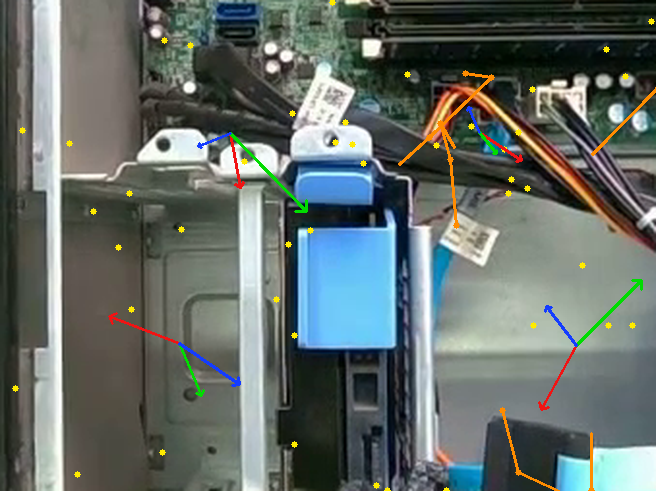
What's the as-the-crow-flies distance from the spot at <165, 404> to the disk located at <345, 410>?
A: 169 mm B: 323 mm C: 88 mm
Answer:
A
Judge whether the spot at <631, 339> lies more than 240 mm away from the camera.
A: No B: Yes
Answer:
B
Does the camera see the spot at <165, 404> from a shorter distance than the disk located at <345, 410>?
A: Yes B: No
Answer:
B
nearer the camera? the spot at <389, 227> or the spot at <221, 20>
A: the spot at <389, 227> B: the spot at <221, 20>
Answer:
A
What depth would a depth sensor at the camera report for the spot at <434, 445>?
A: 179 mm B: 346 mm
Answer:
A
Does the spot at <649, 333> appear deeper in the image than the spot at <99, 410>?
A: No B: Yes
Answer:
B
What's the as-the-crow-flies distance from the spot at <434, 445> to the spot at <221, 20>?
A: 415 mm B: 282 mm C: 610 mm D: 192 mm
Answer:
D
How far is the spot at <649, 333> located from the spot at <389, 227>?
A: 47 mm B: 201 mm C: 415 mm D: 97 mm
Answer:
B
